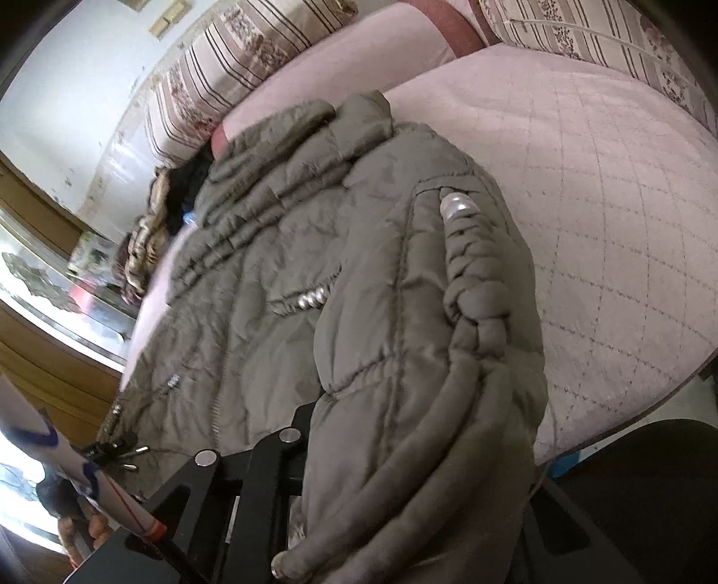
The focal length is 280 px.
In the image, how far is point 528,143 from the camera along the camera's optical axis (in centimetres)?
19.7

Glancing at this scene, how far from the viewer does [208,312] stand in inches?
11.87

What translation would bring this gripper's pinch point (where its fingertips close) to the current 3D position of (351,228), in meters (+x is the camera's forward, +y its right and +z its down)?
(0.083, -0.004, -0.100)

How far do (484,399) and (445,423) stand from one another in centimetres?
1.3

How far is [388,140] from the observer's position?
0.245 metres

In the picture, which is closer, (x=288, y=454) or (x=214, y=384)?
(x=288, y=454)

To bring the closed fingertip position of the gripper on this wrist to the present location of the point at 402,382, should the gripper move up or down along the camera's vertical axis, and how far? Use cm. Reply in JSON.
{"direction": "up", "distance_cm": 1.9}

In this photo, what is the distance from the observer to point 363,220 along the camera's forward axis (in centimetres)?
20.6

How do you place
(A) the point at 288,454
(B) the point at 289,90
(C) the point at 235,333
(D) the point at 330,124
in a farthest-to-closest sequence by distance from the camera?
(B) the point at 289,90, (D) the point at 330,124, (C) the point at 235,333, (A) the point at 288,454

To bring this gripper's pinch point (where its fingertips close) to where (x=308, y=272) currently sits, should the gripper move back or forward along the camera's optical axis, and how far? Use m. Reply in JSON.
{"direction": "forward", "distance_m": 0.092}

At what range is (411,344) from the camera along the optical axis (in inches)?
2.87

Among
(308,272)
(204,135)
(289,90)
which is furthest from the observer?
(204,135)

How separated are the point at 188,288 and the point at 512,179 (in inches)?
17.38

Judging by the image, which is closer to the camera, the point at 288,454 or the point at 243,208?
the point at 288,454

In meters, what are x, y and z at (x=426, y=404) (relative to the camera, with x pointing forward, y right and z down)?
(0.061, 0.017, 0.022)

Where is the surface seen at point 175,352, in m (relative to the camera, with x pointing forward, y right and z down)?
(0.310, -0.240, 0.058)

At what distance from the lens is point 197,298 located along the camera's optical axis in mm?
343

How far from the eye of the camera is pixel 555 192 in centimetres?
16.1

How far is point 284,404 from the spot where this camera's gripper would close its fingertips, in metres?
0.068

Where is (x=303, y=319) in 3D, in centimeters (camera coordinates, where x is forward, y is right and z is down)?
(20.4, -3.8, 0.7)

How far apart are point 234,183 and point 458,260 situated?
1.142ft

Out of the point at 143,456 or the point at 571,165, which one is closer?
the point at 571,165

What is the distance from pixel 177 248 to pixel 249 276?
68.3 cm

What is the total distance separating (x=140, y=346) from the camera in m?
0.615

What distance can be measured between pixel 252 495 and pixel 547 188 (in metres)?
0.257

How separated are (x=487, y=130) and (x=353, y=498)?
0.344 meters

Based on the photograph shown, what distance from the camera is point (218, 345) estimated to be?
26.1 centimetres
